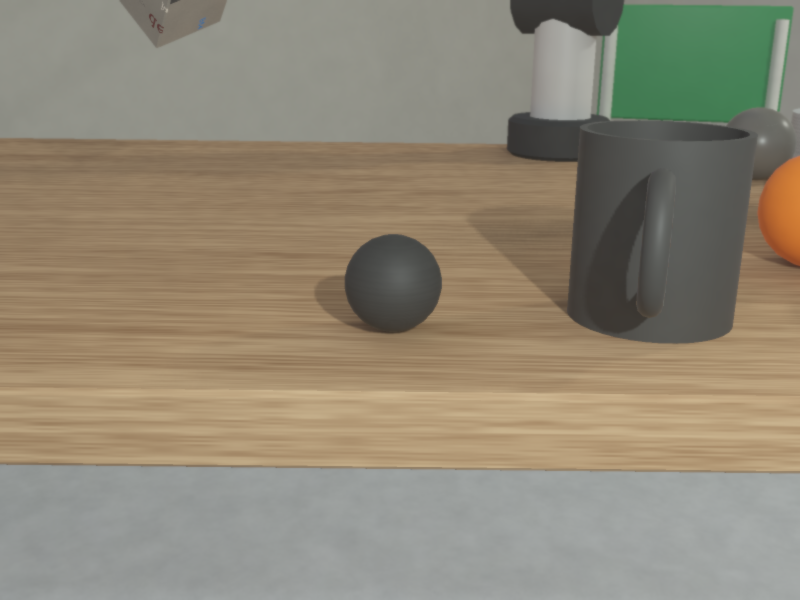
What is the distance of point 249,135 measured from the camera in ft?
12.888

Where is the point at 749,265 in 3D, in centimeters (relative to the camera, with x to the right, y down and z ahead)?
(18.4, -1.8, 47.9)

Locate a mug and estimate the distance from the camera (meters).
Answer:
[695,228], 0.350 meters

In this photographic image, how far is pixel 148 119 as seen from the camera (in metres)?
3.693

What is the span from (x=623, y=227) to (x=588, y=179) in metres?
0.026

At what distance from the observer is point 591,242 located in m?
0.370

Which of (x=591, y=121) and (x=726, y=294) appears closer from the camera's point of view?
(x=726, y=294)

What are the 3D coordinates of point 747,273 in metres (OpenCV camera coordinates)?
(0.178, -0.014, 0.464)

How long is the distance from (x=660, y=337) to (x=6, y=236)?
36.8 centimetres

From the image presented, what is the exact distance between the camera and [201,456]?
0.320 meters

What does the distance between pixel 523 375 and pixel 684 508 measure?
54.71 inches

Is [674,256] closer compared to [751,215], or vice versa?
[674,256]

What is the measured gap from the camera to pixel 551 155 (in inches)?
31.44

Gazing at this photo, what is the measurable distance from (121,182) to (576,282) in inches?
16.58

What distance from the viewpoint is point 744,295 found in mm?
428

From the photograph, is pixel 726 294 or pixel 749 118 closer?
pixel 726 294

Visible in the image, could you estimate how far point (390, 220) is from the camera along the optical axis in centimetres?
57.1

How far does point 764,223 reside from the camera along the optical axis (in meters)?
0.470
